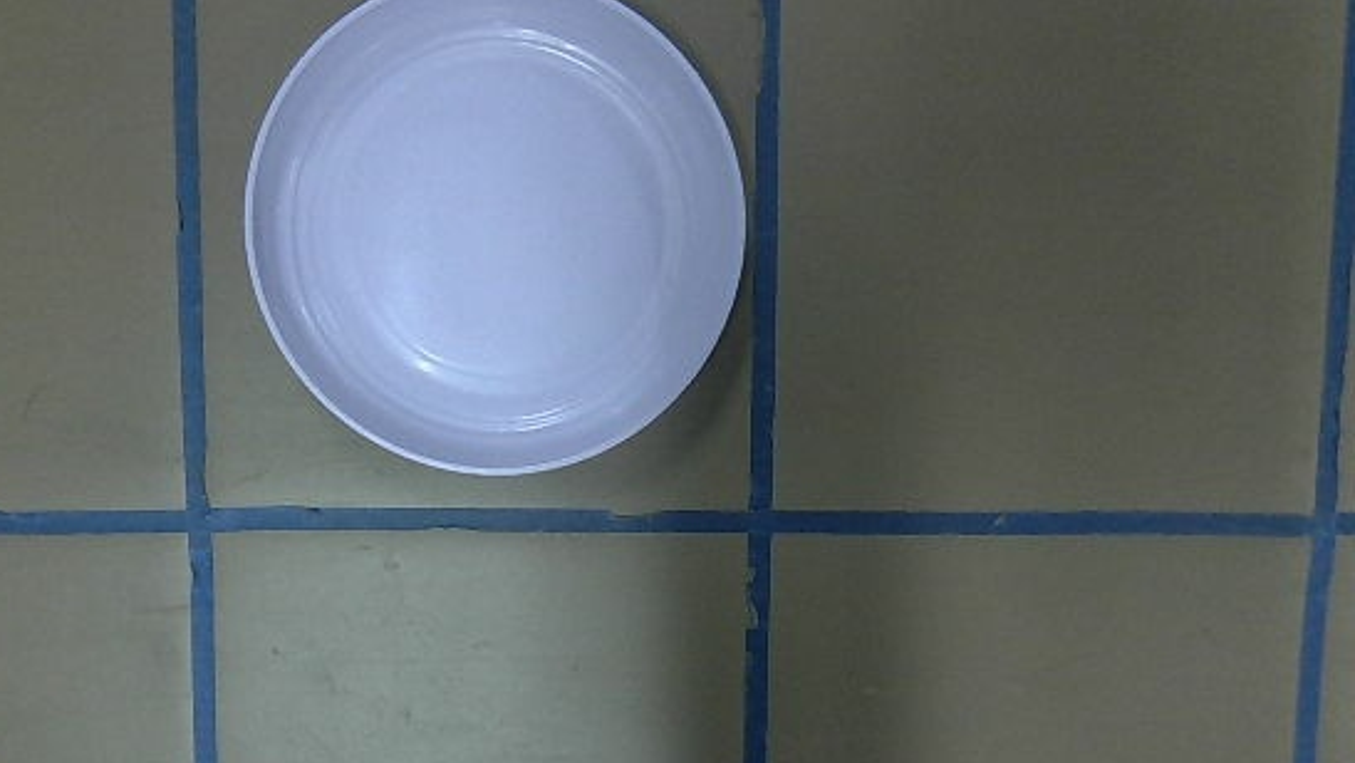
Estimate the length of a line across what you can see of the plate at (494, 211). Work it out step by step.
True size ≈ 20.1 cm
Edges: (246, 221), (744, 221)
Apparent size = 744 − 246 = 498 px
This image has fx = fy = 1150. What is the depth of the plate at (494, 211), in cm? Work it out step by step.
Depth = focal length × true size ÷ apparent size = 1150 × 20.1 ÷ 498 = 46.4 cm
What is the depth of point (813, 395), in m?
0.492
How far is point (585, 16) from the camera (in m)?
0.460
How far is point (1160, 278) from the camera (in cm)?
48.7
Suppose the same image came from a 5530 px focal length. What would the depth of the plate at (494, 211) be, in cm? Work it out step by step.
Depth = focal length × true size ÷ apparent size = 5530 × 20.1 ÷ 498 = 223.2 cm
